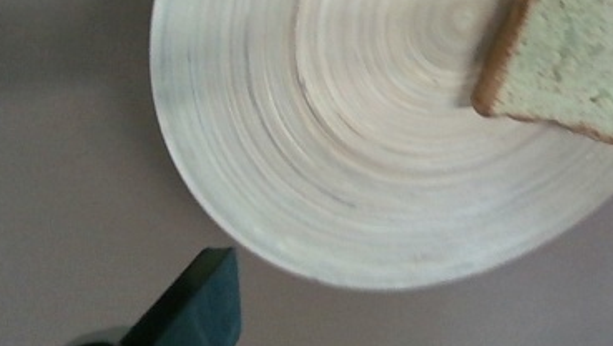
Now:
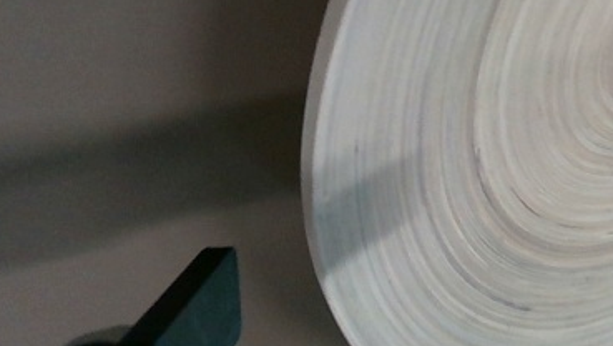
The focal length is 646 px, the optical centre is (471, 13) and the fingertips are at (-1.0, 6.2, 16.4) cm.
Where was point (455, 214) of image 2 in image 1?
[284, 121]
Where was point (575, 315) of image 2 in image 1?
[398, 219]
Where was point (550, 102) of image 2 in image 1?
[365, 52]
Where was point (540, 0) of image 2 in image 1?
out of view
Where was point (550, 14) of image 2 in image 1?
out of view
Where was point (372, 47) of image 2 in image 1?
out of view
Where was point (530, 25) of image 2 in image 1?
out of view
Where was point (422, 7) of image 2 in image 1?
out of view
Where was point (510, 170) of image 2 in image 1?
[333, 97]
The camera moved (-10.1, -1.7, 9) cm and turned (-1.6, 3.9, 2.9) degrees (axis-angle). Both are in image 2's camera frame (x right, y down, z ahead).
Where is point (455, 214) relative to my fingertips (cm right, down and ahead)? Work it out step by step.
Match in image 1: (284, 121)
Lens distortion: small
With the camera's turn undone = (284, 121) rotated by (1.6, -3.9, -2.9) degrees = (242, 115)
Shift in x = 242 - 455 = -213 px
Pixels from centre = 242 - 471 = -229 px
Depth = (focal length × move right - pixels from centre × move ahead) / shift = (646 × (-10.1) - (-229) × 9) / (-213) = (-6524.6 - (-2061)) / (-213) = -4463.6 / (-213) = 21.0 cm
Right of the camera = (x - centre x) × depth / focal length = (455 - 471) × 21.0 / 646 = -0.5 cm
Down from the camera = (y - centre y) × depth / focal length = (214 - 13) × 21.0 / 646 = 6.5 cm
From the fingertips = (right, down, depth) - fingertips = (-0.5, 6.5, 21.0) - (-1.0, 6.2, 16.4) = (0.5, 0.3, 4.6) cm
If I closed now, would that point be between the fingertips? no
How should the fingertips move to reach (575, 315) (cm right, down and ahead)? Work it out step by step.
Match in image 1: (398, 219)
Lens distortion: small
With the camera's turn undone = (398, 219) rotated by (1.6, -3.9, -2.9) degrees = (364, 206)
Shift in x = 364 - 575 = -211 px
Pixels from centre = 364 - 471 = -107 px
Depth = (focal length × move right - pixels from centre × move ahead) / shift = (646 × (-10.1) - (-107) × 9) / (-211) = (-6524.6 - (-963)) / (-211) = -5561.6 / (-211) = 26.4 cm
Right of the camera = (x - centre x) × depth / focal length = (575 - 471) × 26.4 / 646 = 4.3 cm
Down from the camera = (y - centre y) × depth / focal length = (315 - 13) × 26.4 / 646 = 12.3 cm
From the fingertips = (right, down, depth) - fingertips = (4.3, 12.3, 26.4) - (-1.0, 6.2, 16.4) = (5.3, 6.1, 10.0) cm
If I closed now, would that point be between the fingertips? no
